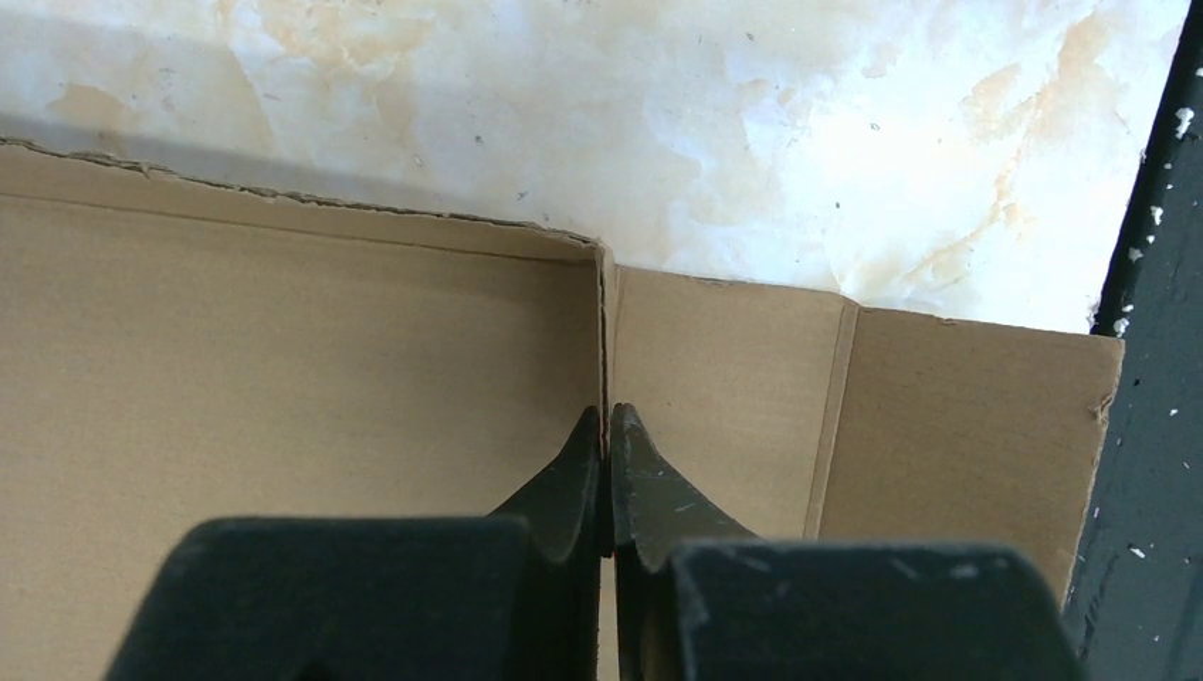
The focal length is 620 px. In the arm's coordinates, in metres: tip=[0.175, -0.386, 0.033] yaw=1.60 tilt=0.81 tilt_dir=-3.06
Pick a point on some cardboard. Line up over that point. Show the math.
Cardboard: at (281, 353)
Spot straight below the gripper: (615, 406)
Error right in the picture ≈ -0.093 m
Error up in the picture ≈ 0.015 m
Picture right, in the arm's axes = (cos(yaw), sin(yaw)) = (cos(1.60), sin(1.60)) = (-0.029, 1.000)
Picture up, in the arm's axes = (-sin(yaw), cos(yaw)) = (-1.000, -0.029)
Move = error right · picture right + error up · picture up = -0.093 · (-0.029, 1.000) + 0.015 · (-1.000, -0.029) = (-0.012, -0.093) m
New position = tip + move = (0.175, -0.386) + (-0.012, -0.093) = (0.163, -0.479) m
Distance to move = √((-0.012)² + (-0.093)²) = 0.094 m
Already lined up (within 0.02 m)? 0.094 ≥ 0.02, so no
